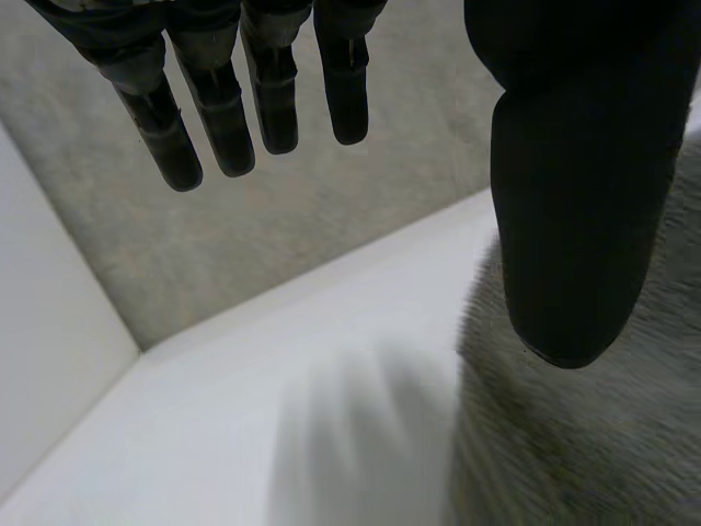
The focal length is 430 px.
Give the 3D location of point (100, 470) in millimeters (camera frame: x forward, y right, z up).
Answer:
(310, -183, -148)

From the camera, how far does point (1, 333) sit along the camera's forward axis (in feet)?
1.42

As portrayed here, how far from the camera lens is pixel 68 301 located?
1.817 feet

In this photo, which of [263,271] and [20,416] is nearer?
[20,416]

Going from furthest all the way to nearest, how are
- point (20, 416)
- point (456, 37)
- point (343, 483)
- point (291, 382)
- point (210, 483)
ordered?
point (456, 37), point (20, 416), point (291, 382), point (210, 483), point (343, 483)

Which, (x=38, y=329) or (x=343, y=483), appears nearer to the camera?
(x=343, y=483)

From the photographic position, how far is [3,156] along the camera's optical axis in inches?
22.80

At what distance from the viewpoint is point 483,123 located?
2.160 ft

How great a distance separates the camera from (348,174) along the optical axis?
0.66 meters

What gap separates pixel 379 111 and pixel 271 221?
233 mm

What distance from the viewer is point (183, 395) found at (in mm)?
380

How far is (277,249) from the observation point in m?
0.67

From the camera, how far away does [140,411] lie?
39.3 centimetres

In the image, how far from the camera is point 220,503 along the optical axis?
0.21 m

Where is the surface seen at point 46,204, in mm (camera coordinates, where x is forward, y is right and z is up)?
(604, -432, 88)

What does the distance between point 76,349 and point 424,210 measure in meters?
0.52

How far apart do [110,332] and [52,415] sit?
18.2 cm

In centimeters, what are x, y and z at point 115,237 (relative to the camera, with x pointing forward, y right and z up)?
(64.1, -35.4, 4.4)

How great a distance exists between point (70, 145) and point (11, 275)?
0.736 feet

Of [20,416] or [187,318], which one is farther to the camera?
[187,318]

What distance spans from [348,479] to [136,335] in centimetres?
58.8

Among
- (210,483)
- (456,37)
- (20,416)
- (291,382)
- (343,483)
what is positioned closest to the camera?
(343,483)

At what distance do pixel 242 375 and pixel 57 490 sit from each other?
152 millimetres
